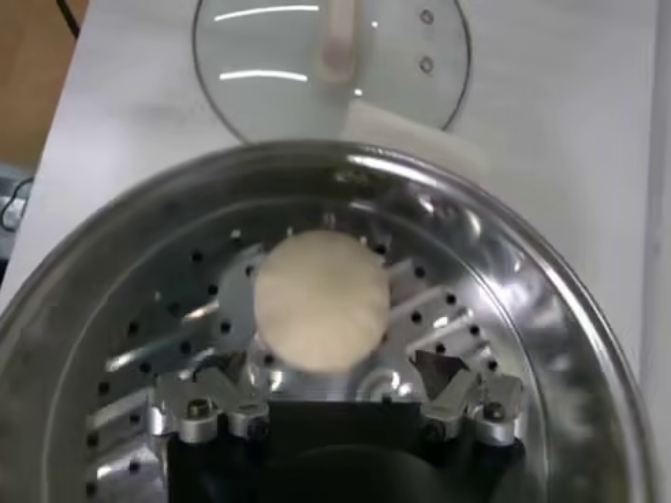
Q1. How far does the surface at (332, 182) lie from the point of view of this shot?
[a] 9.6 in
[b] 5.1 in
A1. a

Q2. What depth does the camera see the surface at (239, 345) at?
[a] 10.1 in
[b] 4.6 in
[c] 22.0 in
[d] 2.1 in
A2. a

Q3. Estimate the camera's range to the surface at (140, 47).
[a] 17.3 in
[b] 32.4 in
A3. a

